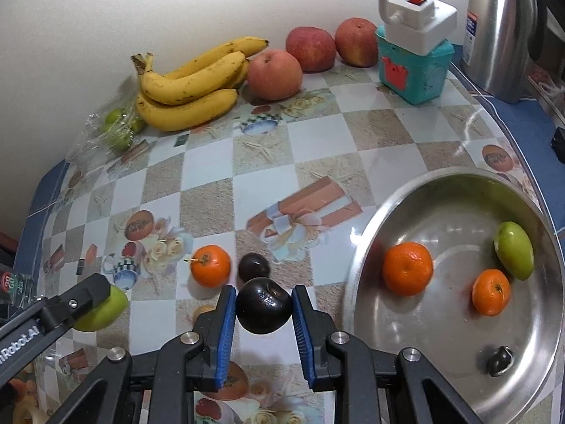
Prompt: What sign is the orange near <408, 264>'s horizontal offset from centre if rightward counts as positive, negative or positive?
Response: Positive

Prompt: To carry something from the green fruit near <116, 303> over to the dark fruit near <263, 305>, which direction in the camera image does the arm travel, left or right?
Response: Right

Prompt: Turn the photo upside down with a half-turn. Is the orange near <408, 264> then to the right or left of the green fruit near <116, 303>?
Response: Left

